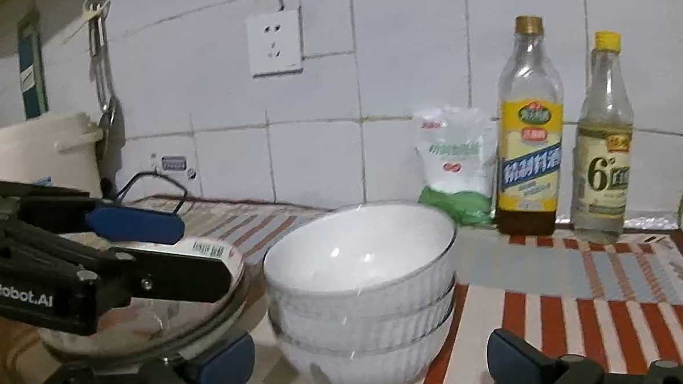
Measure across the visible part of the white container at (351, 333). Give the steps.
Actual size ≈ 9.5 cm
Edge pixels: (281, 329), (448, 314)
Size in the image = √((448 − 281)² + (329 − 314)²) = 168 px
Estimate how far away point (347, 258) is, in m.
0.30
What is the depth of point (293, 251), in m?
0.28
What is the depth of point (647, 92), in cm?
44.0
